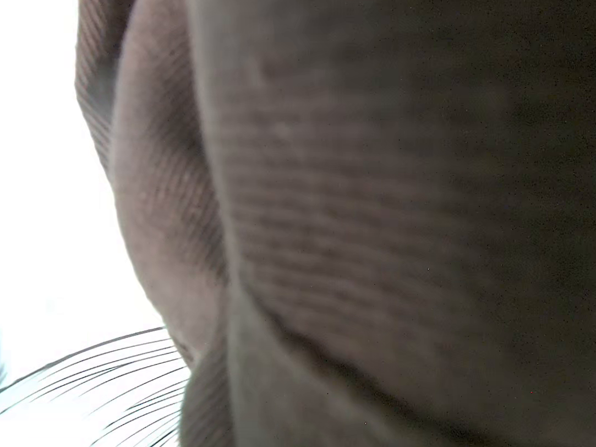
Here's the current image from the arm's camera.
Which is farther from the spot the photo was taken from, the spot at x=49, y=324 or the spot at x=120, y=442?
the spot at x=120, y=442
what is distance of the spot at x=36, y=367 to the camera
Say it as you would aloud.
thirty-six centimetres
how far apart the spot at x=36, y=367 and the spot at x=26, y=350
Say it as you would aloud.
two centimetres
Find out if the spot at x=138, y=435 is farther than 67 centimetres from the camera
no
